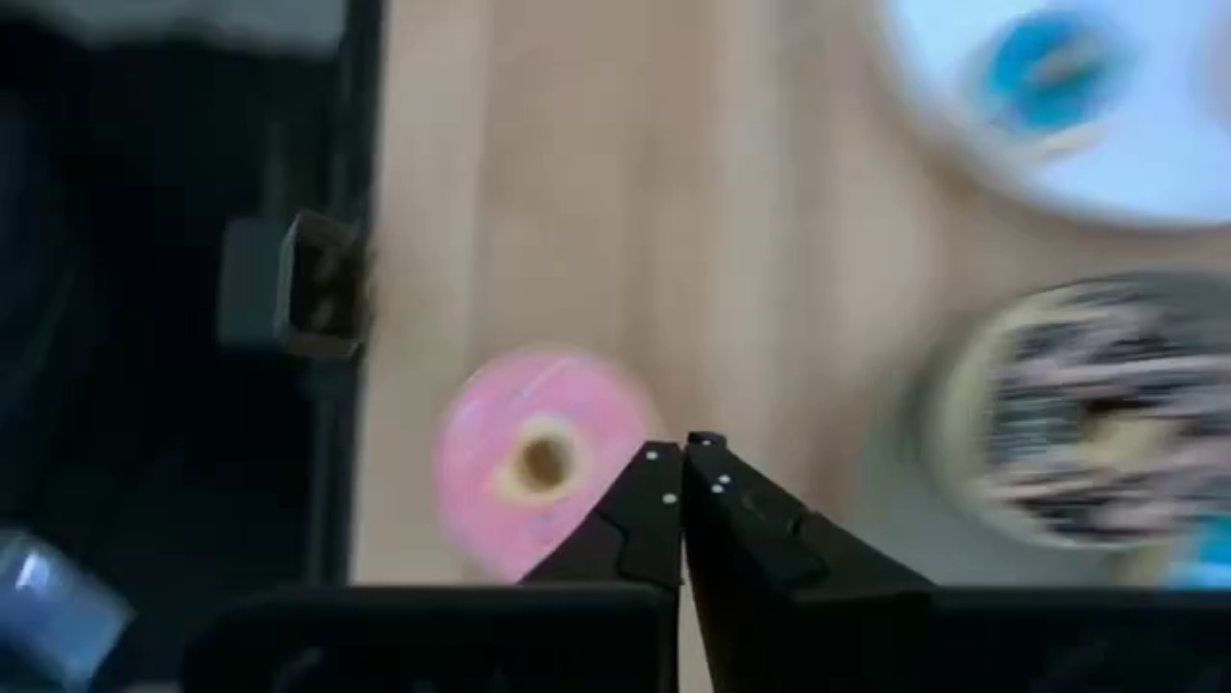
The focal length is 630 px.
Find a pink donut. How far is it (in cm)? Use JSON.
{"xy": [549, 416], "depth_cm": 21.2}
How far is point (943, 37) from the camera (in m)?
0.229
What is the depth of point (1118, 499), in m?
0.187
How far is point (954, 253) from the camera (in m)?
0.230
